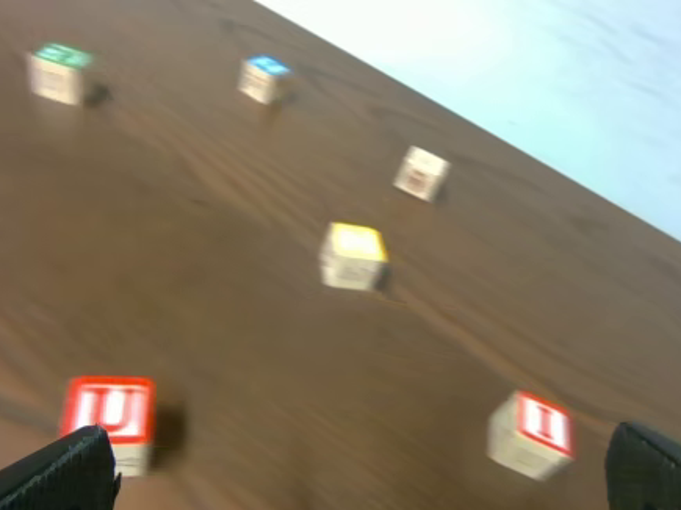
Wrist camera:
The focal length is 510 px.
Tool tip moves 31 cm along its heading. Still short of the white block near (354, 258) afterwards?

No.

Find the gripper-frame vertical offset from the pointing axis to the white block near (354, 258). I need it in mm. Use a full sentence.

The TCP, moving up or down in the tool frame to center on the white block near (354, 258), needs to go 48 mm down.

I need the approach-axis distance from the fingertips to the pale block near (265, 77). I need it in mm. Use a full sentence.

In the pointing direction, the distance still to close between the jaws and the pale block near (265, 77) is 415 mm.

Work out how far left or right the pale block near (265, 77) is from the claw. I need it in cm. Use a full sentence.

To line the gripper up with the pale block near (265, 77), it needs to move 8.1 cm to the left.

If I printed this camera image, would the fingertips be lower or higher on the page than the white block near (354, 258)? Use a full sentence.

In the camera image, the fingertips appear lower than the white block near (354, 258).

